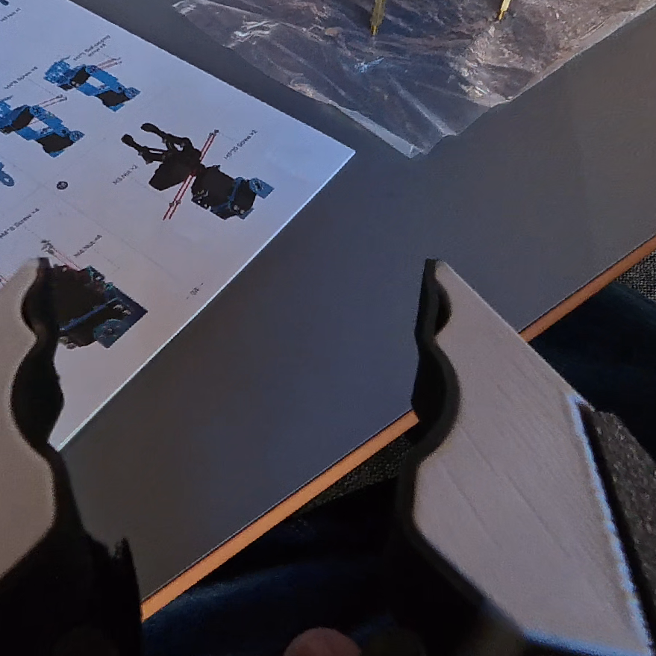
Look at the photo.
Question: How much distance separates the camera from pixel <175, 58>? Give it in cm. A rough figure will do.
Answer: 31

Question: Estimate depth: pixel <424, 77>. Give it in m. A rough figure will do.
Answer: 0.31

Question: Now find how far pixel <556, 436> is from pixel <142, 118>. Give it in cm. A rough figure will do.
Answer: 26

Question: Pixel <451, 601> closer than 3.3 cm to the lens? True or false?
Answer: false

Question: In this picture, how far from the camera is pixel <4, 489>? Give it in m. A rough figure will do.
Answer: 0.07

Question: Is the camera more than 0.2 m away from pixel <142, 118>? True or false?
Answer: true

